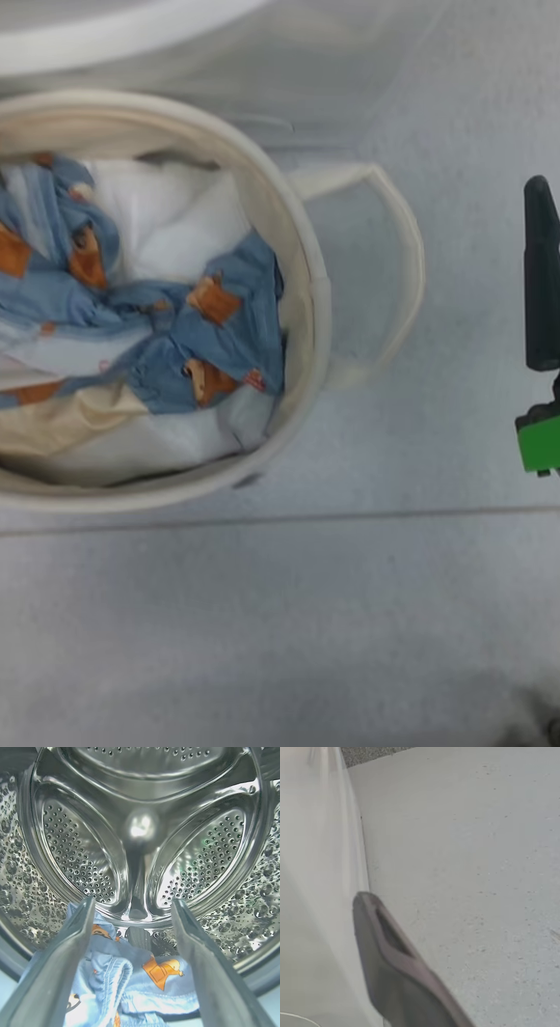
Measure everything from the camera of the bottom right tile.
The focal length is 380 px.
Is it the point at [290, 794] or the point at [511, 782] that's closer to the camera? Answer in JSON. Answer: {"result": "point at [290, 794]"}
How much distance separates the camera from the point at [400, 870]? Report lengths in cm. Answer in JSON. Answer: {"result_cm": 66.6}
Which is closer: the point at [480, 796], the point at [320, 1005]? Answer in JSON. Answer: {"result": "point at [320, 1005]"}
